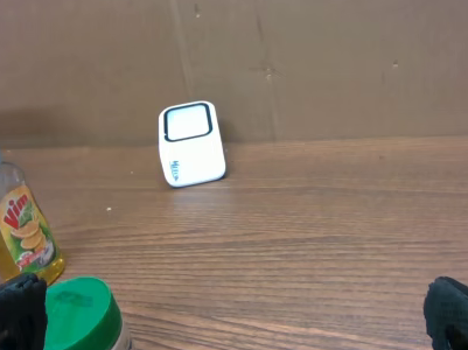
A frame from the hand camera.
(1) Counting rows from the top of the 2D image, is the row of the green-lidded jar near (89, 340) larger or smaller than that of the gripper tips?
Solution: The row number is larger for the green-lidded jar near (89, 340).
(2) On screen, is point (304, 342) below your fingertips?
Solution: Yep.
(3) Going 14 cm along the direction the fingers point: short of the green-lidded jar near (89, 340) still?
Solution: nope
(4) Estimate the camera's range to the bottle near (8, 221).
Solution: Approximately 36.6 cm.
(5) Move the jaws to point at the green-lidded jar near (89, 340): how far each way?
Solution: Adjust 9.4 cm to the left and 12.3 cm down.
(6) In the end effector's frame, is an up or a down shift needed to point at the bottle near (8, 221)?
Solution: To aim directly at the bottle near (8, 221), the end effector must shift, in its own frame, down.
